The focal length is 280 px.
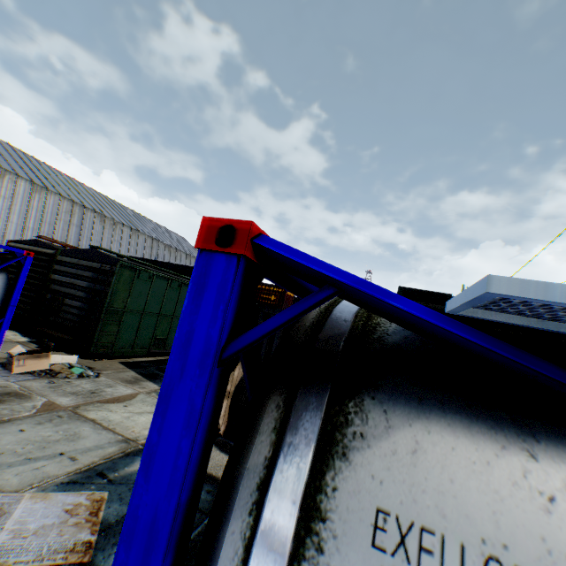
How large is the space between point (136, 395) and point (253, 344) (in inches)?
307

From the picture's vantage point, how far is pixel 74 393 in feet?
21.6

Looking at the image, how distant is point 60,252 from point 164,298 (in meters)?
4.17

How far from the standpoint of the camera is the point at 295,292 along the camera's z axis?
6.76 feet

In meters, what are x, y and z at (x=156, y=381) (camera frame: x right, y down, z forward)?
(-3.96, 3.10, 8.89)

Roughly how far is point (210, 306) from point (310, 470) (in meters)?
0.66

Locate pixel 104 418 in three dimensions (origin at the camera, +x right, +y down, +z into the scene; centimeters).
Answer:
(-360, 275, 572)

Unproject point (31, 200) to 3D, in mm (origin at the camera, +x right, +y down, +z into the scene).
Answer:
(-27144, -8921, 30531)

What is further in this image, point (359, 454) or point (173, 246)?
point (173, 246)

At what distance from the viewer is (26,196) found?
30.1 metres

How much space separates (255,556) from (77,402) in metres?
7.08

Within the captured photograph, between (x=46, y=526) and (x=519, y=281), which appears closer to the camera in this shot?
(x=519, y=281)

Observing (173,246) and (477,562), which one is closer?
(477,562)

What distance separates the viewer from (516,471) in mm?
846

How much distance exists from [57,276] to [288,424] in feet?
42.1

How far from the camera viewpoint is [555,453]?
86cm

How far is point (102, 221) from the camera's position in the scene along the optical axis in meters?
38.3

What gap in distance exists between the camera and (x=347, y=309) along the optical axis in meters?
1.59

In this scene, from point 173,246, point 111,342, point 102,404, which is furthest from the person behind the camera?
point 173,246

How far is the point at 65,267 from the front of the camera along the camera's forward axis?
10.6 metres

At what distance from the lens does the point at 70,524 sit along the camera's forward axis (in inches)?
123

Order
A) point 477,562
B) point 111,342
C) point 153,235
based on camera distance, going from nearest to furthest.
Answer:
point 477,562, point 111,342, point 153,235

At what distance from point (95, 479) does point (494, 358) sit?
16.7ft
